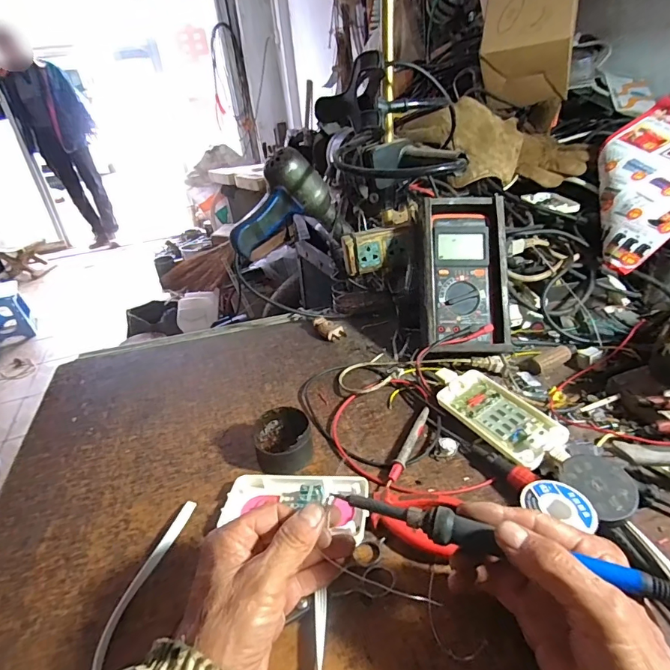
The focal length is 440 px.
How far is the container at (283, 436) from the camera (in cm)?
44.4
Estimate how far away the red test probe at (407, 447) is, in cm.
44.7
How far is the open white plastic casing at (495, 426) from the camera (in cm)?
45.7
